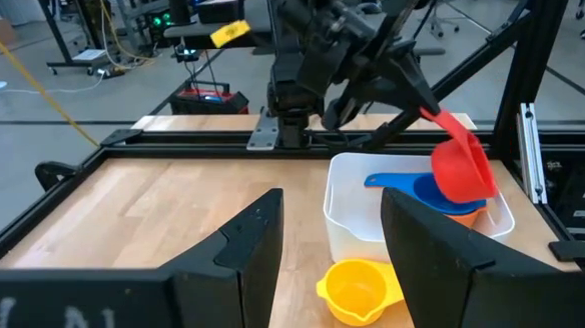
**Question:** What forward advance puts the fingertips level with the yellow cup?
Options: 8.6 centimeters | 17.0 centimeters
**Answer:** 17.0 centimeters

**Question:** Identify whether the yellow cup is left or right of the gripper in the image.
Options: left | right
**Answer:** right

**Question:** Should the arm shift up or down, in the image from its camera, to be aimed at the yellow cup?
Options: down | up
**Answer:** down

